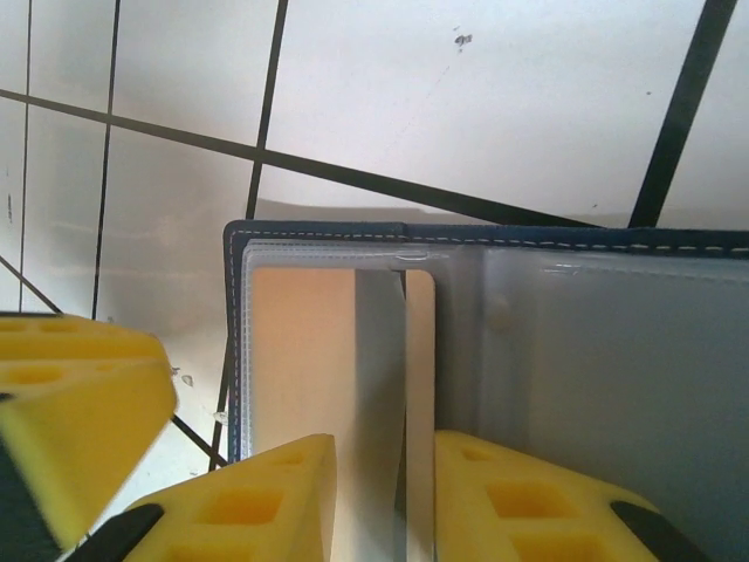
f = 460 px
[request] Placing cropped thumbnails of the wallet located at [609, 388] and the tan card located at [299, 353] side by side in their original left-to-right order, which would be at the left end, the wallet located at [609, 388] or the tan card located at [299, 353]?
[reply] the tan card
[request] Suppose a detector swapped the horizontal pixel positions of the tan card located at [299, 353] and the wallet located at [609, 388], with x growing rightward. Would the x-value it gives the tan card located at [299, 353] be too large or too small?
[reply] too large
